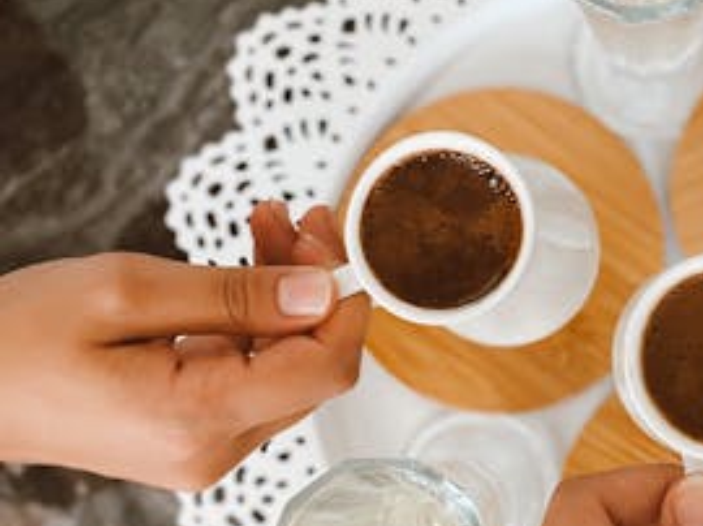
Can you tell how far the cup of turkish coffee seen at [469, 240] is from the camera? The cup of turkish coffee seen at [469, 240] sits about 0.693 m away.
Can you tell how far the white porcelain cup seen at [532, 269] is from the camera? The white porcelain cup seen at [532, 269] sits about 0.686 m away.
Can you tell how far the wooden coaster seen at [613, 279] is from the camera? The wooden coaster seen at [613, 279] sits about 0.732 m away.
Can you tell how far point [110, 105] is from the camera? Point [110, 105] sits about 0.796 m away.
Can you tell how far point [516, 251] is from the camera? Point [516, 251] sits about 0.688 m away.
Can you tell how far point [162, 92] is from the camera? Point [162, 92] sits about 0.793 m away.
